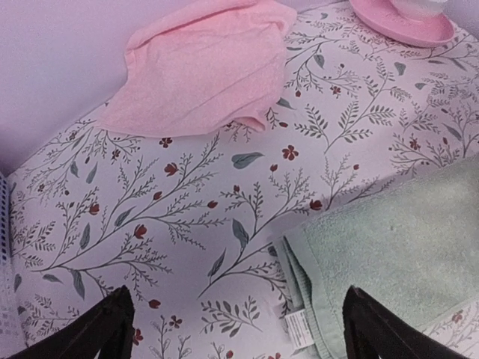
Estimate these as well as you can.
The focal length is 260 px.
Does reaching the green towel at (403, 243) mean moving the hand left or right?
Right
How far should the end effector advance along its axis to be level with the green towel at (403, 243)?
9 centimetres
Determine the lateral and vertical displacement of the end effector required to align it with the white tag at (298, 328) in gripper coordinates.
Right 5 centimetres, then down 10 centimetres
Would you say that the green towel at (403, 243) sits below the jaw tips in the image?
No
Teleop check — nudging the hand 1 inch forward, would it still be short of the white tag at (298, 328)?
Yes
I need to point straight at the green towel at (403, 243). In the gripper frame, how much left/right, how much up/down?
Right 15 centimetres, then down 5 centimetres
